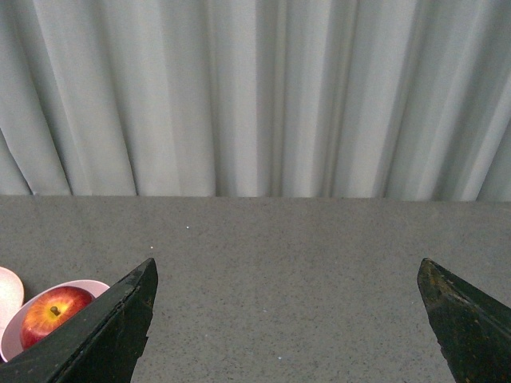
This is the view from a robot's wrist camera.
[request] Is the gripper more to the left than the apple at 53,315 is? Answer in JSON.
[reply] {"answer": false}
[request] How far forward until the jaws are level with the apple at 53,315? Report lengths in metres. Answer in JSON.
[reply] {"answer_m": 0.154}
